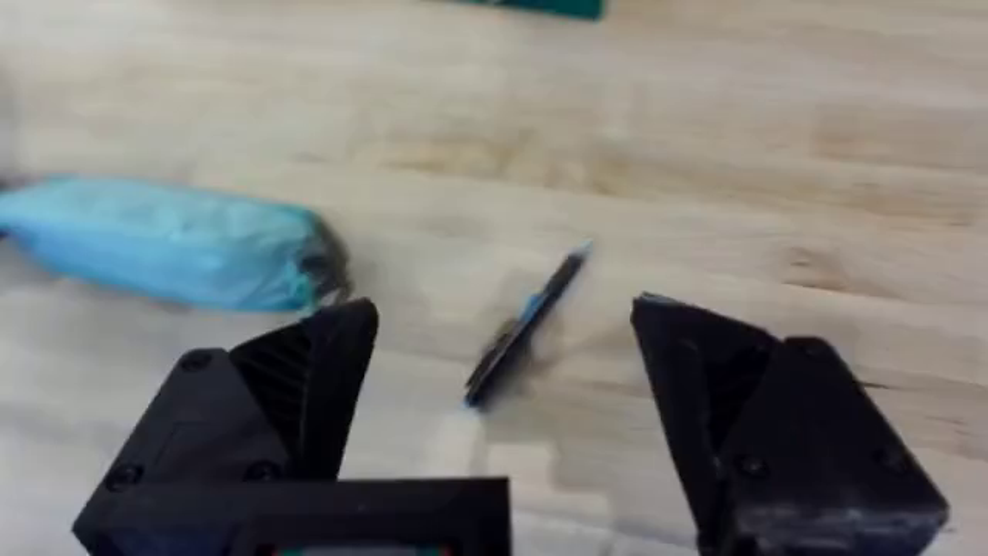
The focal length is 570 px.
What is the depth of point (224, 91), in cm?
45.2
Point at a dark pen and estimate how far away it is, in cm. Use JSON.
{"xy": [525, 325], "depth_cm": 38.5}
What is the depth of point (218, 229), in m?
0.350
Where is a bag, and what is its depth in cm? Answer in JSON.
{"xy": [170, 244], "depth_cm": 34.1}
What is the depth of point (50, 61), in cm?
47.6
